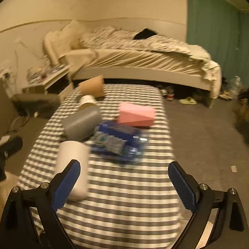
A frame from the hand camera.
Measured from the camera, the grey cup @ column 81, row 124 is 10.6in away.
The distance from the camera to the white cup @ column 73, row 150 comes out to 8.0in.
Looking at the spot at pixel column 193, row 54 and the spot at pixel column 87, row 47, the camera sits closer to the spot at pixel column 193, row 54.
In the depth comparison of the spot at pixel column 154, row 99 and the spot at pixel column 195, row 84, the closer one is the spot at pixel column 154, row 99.
